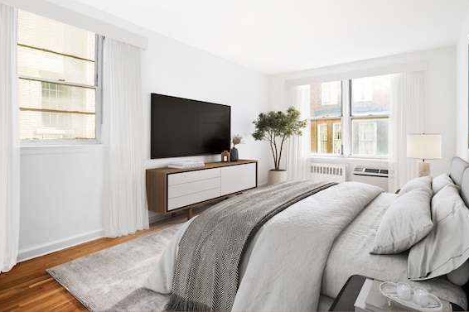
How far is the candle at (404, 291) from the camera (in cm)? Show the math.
Edge pixels: (403, 282), (403, 300)
Actual span ≈ 5.9 cm
Span in the image = 300 − 282 = 18 px
Focal length ≈ 280 px
Depth = focal length × actual span ÷ span in the image = 280 × 5.9 ÷ 18 = 91.8 cm
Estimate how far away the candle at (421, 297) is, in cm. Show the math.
Edge pixels: (421, 287), (421, 306)
Actual span ≈ 6.2 cm
Span in the image = 306 − 287 = 19 px
Depth = focal length × actual span ÷ span in the image = 280 × 6.2 ÷ 19 = 91.4 cm
